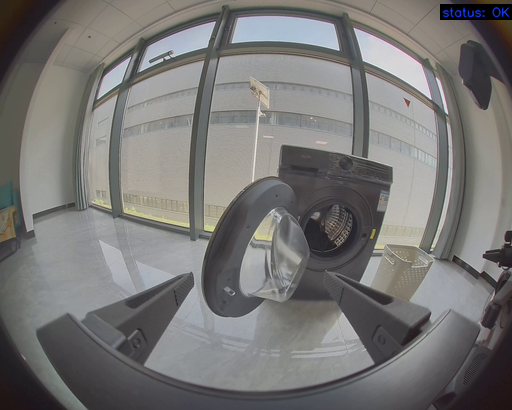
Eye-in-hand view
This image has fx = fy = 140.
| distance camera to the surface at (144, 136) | 1291 millimeters. |
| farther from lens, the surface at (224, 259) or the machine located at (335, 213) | The machine located at (335, 213). |
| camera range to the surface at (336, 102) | 989 millimeters. |
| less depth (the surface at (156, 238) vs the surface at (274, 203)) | The surface at (274, 203). |
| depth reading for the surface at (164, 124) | 1231 millimeters. |
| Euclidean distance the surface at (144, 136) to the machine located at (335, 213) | 2046 millimeters. |
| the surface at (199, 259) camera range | 1026 millimeters. |
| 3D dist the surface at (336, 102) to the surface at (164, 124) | 1770 millimeters. |
